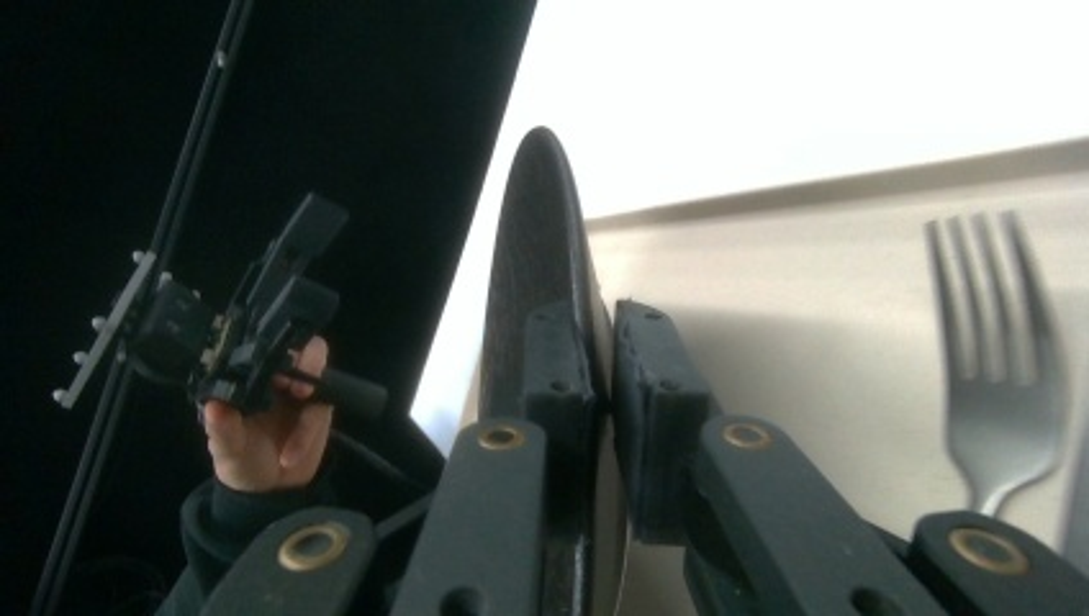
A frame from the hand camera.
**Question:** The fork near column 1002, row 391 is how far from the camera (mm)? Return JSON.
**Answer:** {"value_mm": 135}

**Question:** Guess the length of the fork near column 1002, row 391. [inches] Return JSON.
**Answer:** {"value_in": 2.8}

